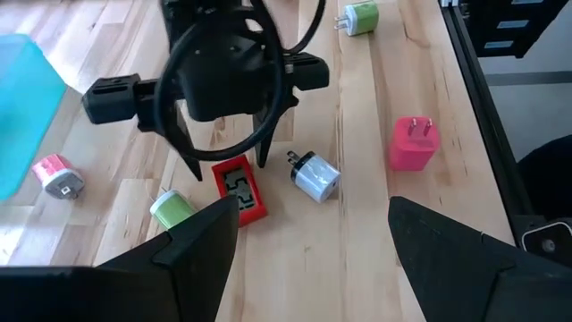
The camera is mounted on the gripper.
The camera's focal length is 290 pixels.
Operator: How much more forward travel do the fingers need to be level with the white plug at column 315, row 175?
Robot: about 13.1 centimeters
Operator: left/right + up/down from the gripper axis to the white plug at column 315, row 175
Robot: right: 1.3 centimeters, down: 3.8 centimeters
